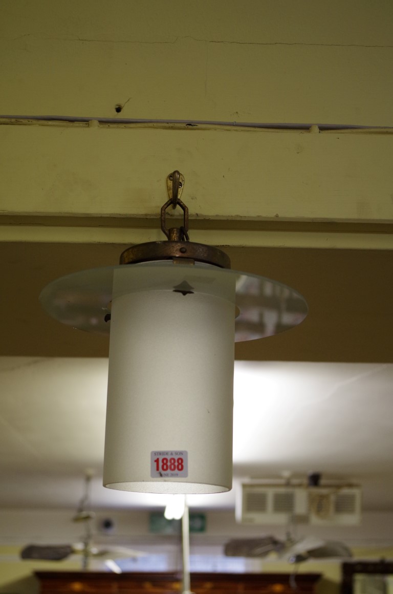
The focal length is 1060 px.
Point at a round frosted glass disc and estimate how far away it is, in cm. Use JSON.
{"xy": [184, 279], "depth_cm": 118.4}
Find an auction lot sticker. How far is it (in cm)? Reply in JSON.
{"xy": [169, 464], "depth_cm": 114.2}
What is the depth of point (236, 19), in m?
1.509
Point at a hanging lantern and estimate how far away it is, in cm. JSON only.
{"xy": [170, 354], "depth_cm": 118.6}
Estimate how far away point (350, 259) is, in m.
1.422
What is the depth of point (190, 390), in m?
1.176
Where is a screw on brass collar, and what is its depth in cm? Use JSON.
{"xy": [174, 253], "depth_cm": 122.3}
